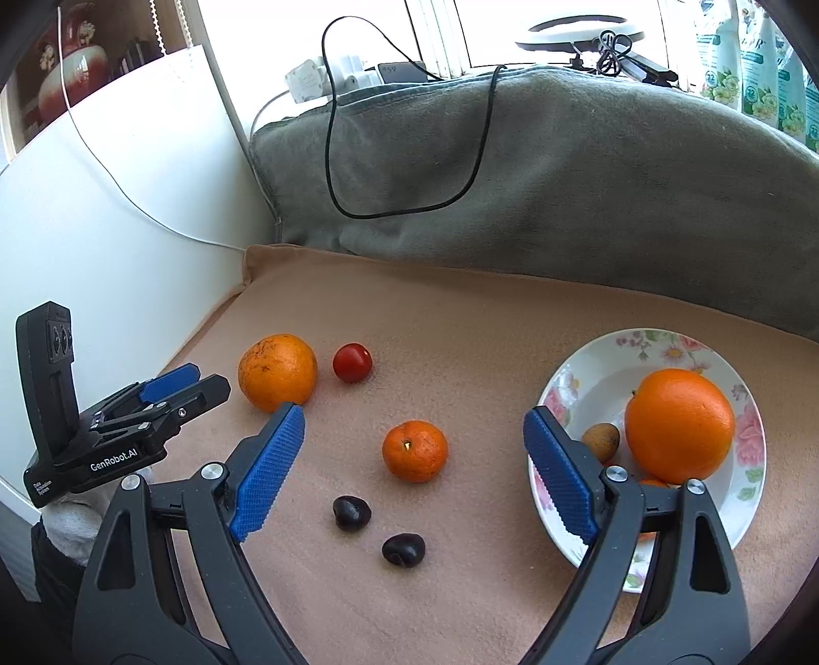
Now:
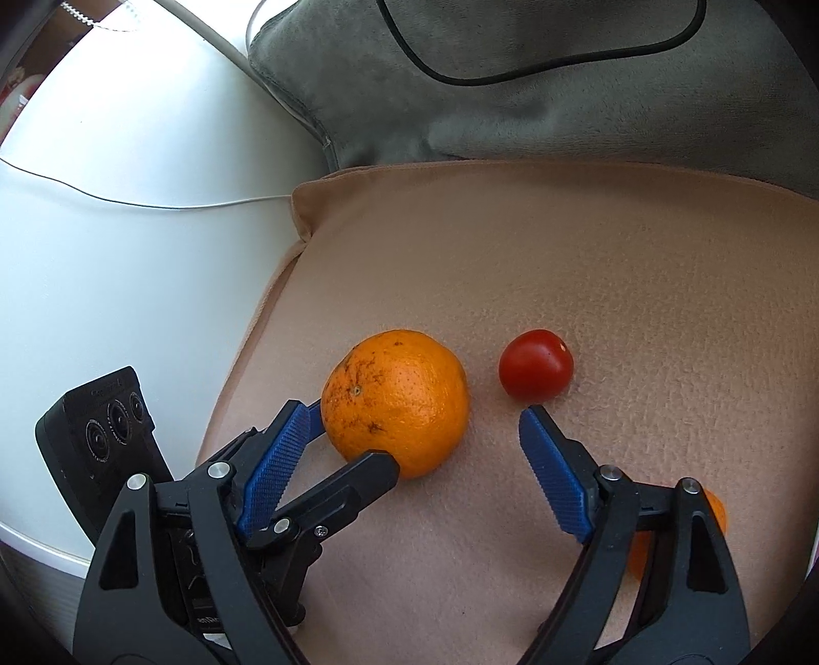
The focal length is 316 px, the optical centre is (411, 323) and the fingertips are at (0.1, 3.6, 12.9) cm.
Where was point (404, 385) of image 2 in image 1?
[283, 352]
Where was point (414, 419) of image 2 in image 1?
[284, 367]
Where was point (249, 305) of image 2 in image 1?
[196, 317]
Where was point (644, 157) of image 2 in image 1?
[449, 263]
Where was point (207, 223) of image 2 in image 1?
[187, 249]
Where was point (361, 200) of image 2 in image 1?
[288, 267]
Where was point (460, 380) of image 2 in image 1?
[312, 360]
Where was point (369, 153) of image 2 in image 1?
[303, 236]
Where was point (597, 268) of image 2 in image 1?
[403, 323]
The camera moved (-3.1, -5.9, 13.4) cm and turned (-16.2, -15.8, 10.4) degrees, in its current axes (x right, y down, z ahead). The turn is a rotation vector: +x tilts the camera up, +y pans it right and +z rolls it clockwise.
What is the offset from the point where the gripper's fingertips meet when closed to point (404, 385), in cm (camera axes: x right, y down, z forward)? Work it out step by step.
Match in image 1: (283, 352)
Lens distortion: small
Corrected for the turn = (283, 352) rotated by (16.2, 15.8, -10.4) degrees = (375, 277)
Parallax in y = 277 - 385 = -108 px
Pixels from centre = 277 - 323 = -46 px
Depth = (focal length * move down - pixels from centre * move ahead) / parallax = (316 * (-5.9) - (-46) * 13.4) / (-108) = (-1864.4 - (-616.4)) / (-108) = -1248 / (-108) = 11.6 cm
Right of the camera = (x - centre x) * depth / focal length = (404 - 411) * 11.6 / 316 = -0.3 cm
Down from the camera = (y - centre y) * depth / focal length = (385 - 323) * 11.6 / 316 = 2.3 cm
From the fingertips = (right, down, depth) - fingertips = (-0.3, 2.3, 11.6) - (0.1, 3.6, 12.9) = (-0.4, -1.3, -1.3) cm
Between the fingers? maybe
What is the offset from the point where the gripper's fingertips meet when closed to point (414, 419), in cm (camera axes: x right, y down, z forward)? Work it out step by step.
Match in image 1: (284, 367)
Lens distortion: small
Corrected for the turn = (284, 367) rotated by (16.2, 15.8, -10.4) degrees = (379, 290)
Parallax in y = 290 - 419 = -129 px
Pixels from centre = 290 - 323 = -33 px
Depth = (focal length * move down - pixels from centre * move ahead) / parallax = (316 * (-5.9) - (-33) * 13.4) / (-129) = (-1864.4 - (-442.2)) / (-129) = -1422.2 / (-129) = 11.0 cm
Right of the camera: about 0.1 cm
Down from the camera: about 3.5 cm
From the fingertips = (right, down, depth) - fingertips = (0.1, 3.5, 11.0) - (0.1, 3.6, 12.9) = (0.0, -0.1, -1.9) cm
Between the fingers? yes
